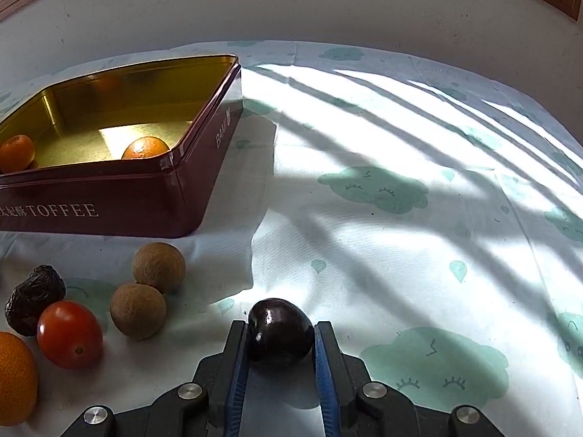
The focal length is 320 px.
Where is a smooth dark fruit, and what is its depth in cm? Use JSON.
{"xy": [280, 332], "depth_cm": 10.8}
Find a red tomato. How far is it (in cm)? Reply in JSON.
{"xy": [71, 337], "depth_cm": 10.2}
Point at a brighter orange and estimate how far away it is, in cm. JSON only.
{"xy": [147, 146], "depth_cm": 17.0}
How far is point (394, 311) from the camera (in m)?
0.137
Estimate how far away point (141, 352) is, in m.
0.123
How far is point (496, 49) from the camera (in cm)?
43.9
